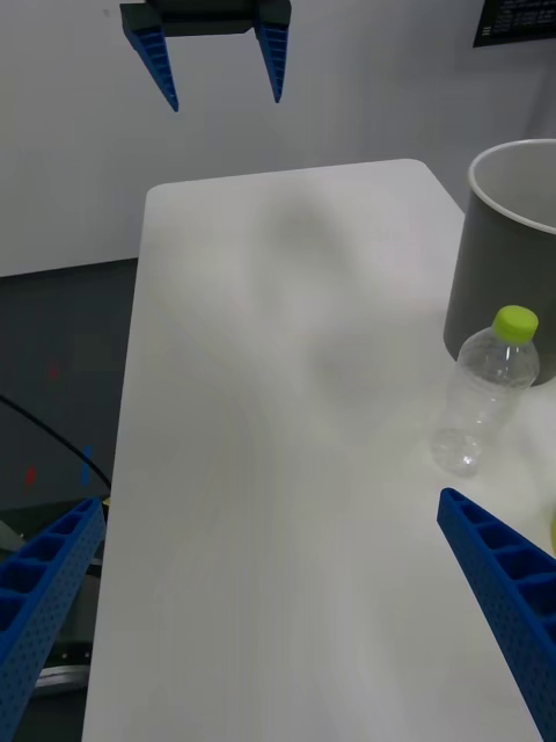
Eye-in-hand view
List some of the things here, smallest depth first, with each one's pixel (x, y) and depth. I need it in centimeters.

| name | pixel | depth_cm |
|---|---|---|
| clear plastic bottle | [497, 364] | 37.9 |
| gray trash bin | [507, 251] | 44.3 |

